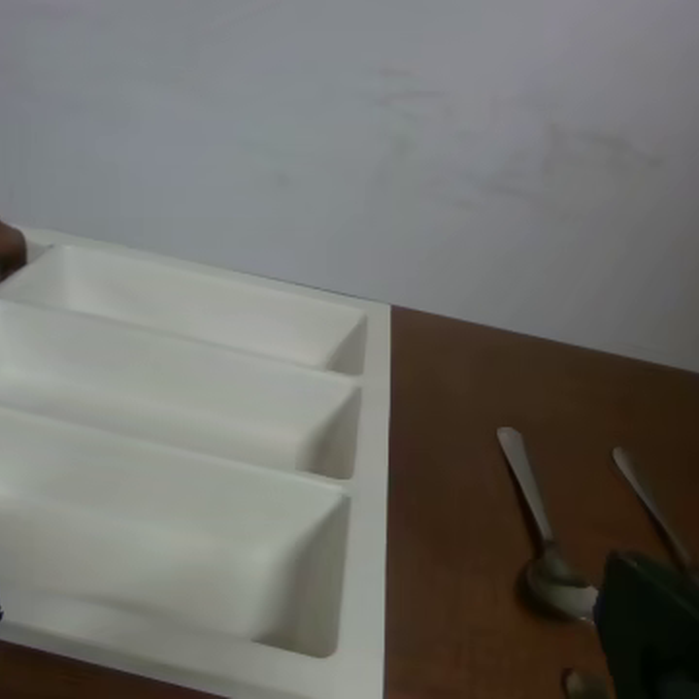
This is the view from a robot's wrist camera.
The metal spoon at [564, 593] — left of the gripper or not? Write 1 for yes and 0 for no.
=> 0
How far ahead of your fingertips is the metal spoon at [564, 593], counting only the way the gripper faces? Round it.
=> 0.17 m along the approach axis.
